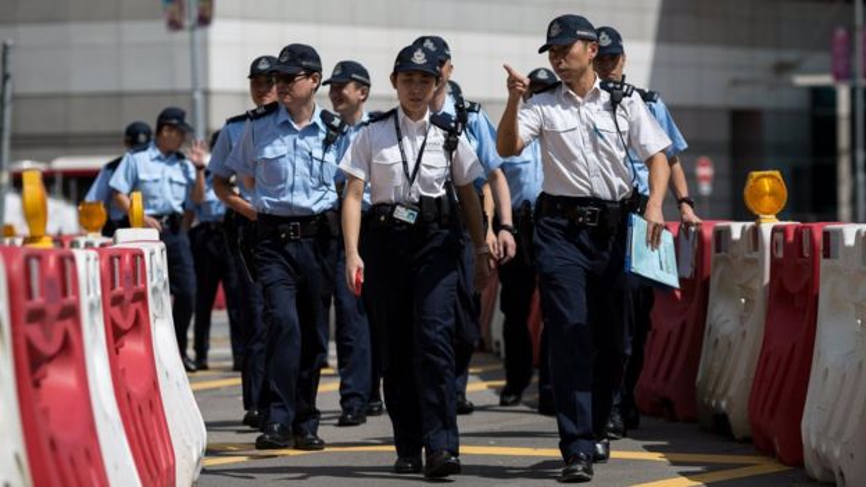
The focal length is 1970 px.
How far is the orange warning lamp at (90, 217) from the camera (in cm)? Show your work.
Opposite edges: (92, 202), (92, 233)
Physical size ≈ 22.9 cm
Apparent size = 233 - 202 = 31 px
Depth = focal length × physical size / apparent size = 1970 × 22.9 / 31 = 1455.3 cm
